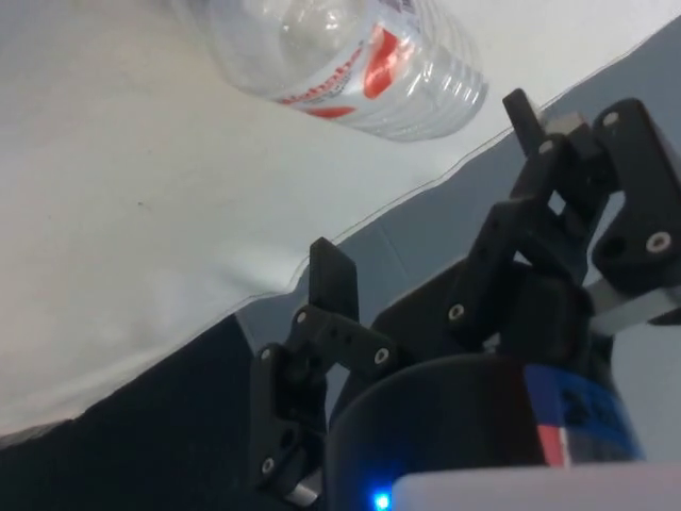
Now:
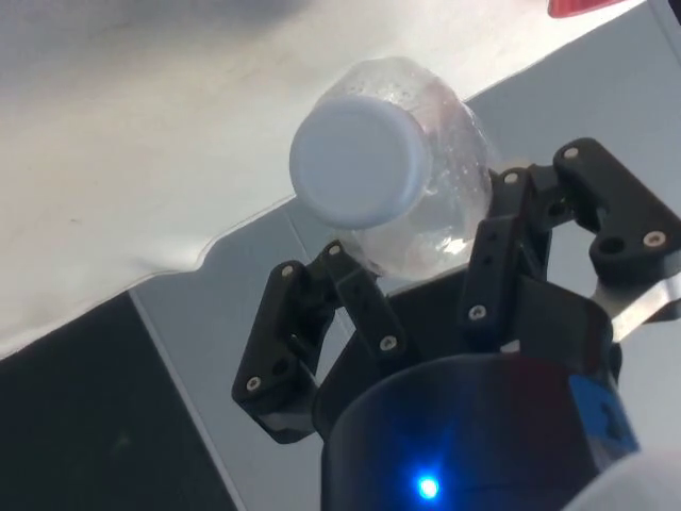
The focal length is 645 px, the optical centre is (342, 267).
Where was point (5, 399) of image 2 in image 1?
[129, 440]
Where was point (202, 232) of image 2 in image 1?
[291, 249]
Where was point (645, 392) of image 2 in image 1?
out of view
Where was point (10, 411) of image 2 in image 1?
[133, 451]
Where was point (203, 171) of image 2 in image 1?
[267, 158]
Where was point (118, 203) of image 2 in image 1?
[183, 189]
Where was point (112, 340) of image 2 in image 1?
[230, 386]
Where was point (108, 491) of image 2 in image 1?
out of view
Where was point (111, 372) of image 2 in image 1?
[229, 417]
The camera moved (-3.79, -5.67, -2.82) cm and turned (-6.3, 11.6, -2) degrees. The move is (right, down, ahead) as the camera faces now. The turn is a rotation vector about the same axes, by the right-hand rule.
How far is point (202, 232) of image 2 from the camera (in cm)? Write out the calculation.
In image 1: (291, 249)
Lens distortion: small
With the camera's turn undone = (291, 249) rotated by (6.3, -11.6, 2) degrees = (156, 171)
Parallax in y = 171 - 232 = -61 px
Pixels from centre = 171 - 267 = -96 px
Depth = (focal length * move down - pixels from centre * move ahead) / parallax = (645 * (-5.67) - (-96) * (-2.82)) / (-61) = (-3657.15 - 270.72) / (-61) = -3927.87 / (-61) = 64.4 cm
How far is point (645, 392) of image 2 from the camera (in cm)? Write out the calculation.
In image 1: out of view, so can't triangulate
Depth ≈ 109.9 cm
